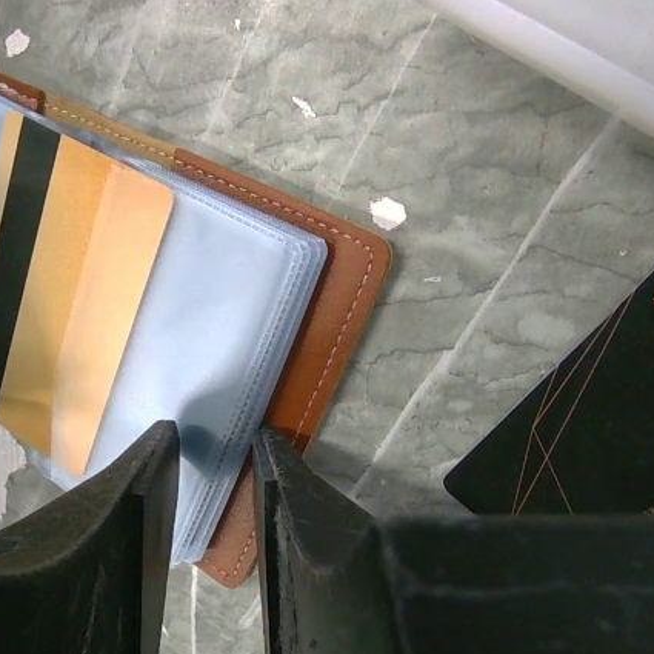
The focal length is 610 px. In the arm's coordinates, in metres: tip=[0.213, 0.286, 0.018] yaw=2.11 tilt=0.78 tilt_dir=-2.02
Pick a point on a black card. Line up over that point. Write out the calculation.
Black card: at (616, 433)
Spot straight below the gripper: (226, 431)
Gap right in the image ≈ 0.082 m
Gap up in the image ≈ 0.010 m
Image right, in the arm's axes = (cos(yaw), sin(yaw)) = (cos(2.11), sin(2.11)) = (-0.513, 0.858)
Image up, in the arm's axes = (-sin(yaw), cos(yaw)) = (-0.858, -0.513)
Move = gap right * image right + gap up * image up = 0.082 * (-0.513, 0.858) + 0.010 * (-0.858, -0.513) = (-0.051, 0.065) m
New position = tip + move = (0.213, 0.286) + (-0.051, 0.065) = (0.162, 0.351) m
Distance to move = sqrt((-0.051)^2 + 0.065^2) = 0.083 m
Lined up already (within 0.02 m)? 0.083 >= 0.02, so no
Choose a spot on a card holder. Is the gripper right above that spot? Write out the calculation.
Card holder: at (359, 256)
Spot straight below the gripper: (226, 431)
Gap right in the image ≈ 0.029 m
Gap up in the image ≈ 0.043 m
Image right, in the arm's axes = (cos(yaw), sin(yaw)) = (cos(2.11), sin(2.11)) = (-0.513, 0.858)
Image up, in the arm's axes = (-sin(yaw), cos(yaw)) = (-0.858, -0.513)
Move = gap right * image right + gap up * image up = 0.029 * (-0.513, 0.858) + 0.043 * (-0.858, -0.513) = (-0.052, 0.003) m
New position = tip + move = (0.213, 0.286) + (-0.052, 0.003) = (0.161, 0.289) m
Distance to move = sqrt((-0.052)^2 + 0.003^2) = 0.052 m
Lined up (within 0.02 m)? 0.052 >= 0.02, so no
